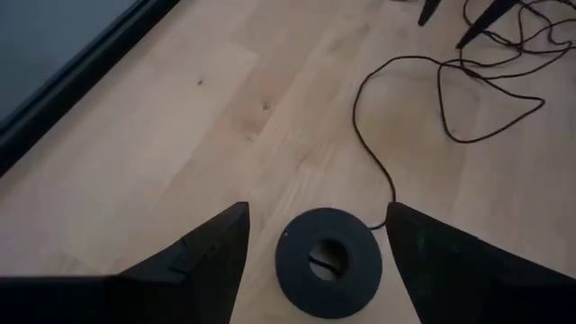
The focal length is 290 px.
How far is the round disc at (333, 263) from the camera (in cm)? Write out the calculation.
Real size ~ 6.8 cm
Edges: (275, 263), (382, 263)
Apparent size = 382 - 275 = 107 px
Distance = focal length * real size / apparent size = 290 * 6.8 / 107 = 18.4 cm
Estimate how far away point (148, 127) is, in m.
0.263
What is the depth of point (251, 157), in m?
0.252
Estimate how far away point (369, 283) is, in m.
0.182
